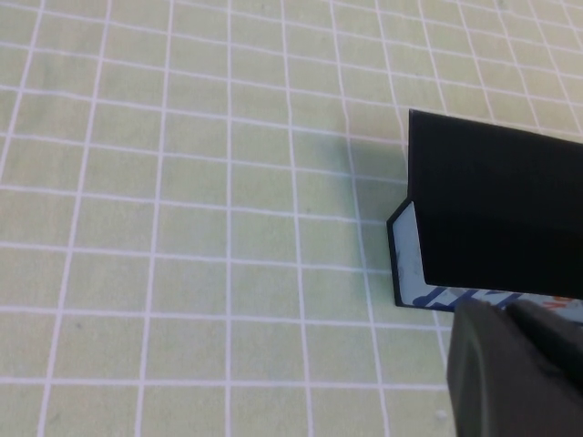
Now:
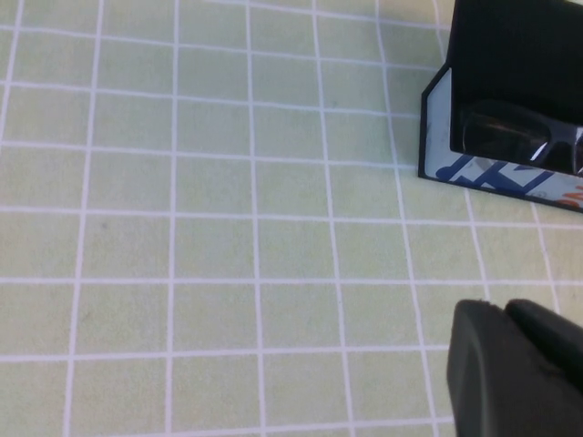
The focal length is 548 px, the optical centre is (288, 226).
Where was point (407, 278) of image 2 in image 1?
[376, 382]
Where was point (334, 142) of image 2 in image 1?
[307, 246]
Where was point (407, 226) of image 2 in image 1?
[376, 329]
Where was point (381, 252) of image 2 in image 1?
[350, 355]
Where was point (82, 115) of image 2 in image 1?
[66, 217]
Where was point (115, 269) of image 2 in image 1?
[86, 369]
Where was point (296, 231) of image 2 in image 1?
[268, 333]
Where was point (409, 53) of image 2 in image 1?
[376, 166]
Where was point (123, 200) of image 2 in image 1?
[100, 300]
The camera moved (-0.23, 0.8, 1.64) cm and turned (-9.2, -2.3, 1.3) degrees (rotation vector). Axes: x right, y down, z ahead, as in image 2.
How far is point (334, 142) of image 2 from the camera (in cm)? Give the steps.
In image 1: (307, 246)
Lens distortion: small
With the camera's turn undone = (307, 246) rotated by (9.2, 2.3, -1.3) degrees = (329, 157)
Shift in y = 157 - 142 = 15 px
Pixels from centre = 157 - 226 = -69 px
Depth = (focal length * move down - pixels from centre * move ahead) / shift = (548 * 0.8 - (-69) * 1.64) / 15 = (438.4 - (-113.16)) / 15 = 551.56 / 15 = 36.8 cm
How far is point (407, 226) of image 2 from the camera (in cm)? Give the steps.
In image 1: (376, 329)
Lens distortion: small
With the camera's turn undone = (376, 329) rotated by (9.2, 2.3, -1.3) degrees = (398, 238)
Shift in y = 238 - 226 = 12 px
Pixels from centre = 238 - 226 = 12 px
Depth = (focal length * move down - pixels from centre * move ahead) / shift = (548 * 0.8 - 12 * 1.64) / 12 = (438.4 - 19.68) / 12 = 418.72 / 12 = 34.9 cm
